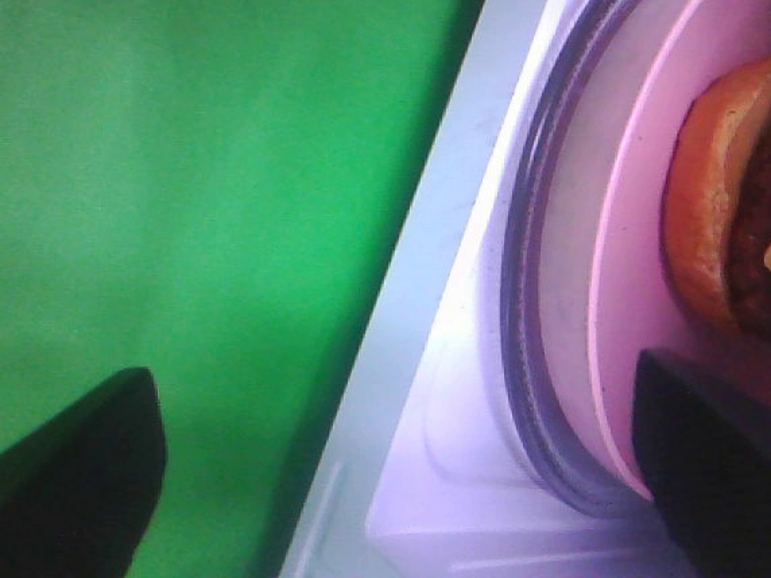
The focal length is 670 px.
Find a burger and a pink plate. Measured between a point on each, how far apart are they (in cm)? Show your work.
Burger: at (743, 181), depth ≈ 23.8 cm
Pink plate: at (743, 4), depth ≈ 25.0 cm
Gap in the image plane ≈ 6.6 cm
Depth gap = 25.0 - 23.8 = 1.2 cm
Total distance = sqrt(gap in the image plane^2 + depth gap^2) = sqrt(6.6^2 + 1.2^2) = 6.7 cm
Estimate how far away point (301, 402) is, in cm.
23.5
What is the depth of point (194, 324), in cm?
20.6
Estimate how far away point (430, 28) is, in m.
0.244
